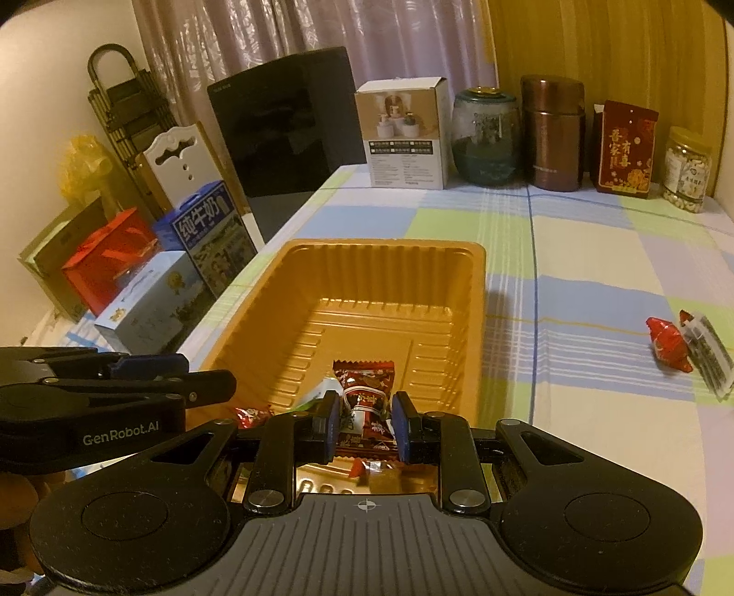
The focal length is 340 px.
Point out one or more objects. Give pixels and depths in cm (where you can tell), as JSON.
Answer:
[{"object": "dark red snack packet", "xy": [365, 394], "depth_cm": 14.5}, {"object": "clear packet", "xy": [709, 358]}, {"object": "tray", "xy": [390, 250], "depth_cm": 33.4}, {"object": "red candy", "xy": [668, 344]}]

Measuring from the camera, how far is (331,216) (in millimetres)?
540

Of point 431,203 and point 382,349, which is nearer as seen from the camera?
point 382,349

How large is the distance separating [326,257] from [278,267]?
53 millimetres

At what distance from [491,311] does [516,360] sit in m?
0.07

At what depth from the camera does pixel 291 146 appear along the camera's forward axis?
0.79 m

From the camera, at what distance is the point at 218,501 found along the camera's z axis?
0.173 feet

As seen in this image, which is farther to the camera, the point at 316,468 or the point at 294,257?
the point at 294,257

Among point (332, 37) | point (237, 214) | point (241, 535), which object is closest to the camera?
point (241, 535)

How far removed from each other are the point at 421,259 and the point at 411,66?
51.75 inches

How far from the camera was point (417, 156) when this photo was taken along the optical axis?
51.5 cm

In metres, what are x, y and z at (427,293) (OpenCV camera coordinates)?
(0.064, -0.024, 0.346)

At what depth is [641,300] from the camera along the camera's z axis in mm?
291

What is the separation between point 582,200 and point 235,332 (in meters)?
0.54

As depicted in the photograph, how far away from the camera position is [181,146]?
1137 mm

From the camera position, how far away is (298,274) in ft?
1.20

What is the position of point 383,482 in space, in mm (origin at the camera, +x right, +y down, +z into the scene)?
(13, 115, 219)

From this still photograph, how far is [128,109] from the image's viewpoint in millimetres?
1387
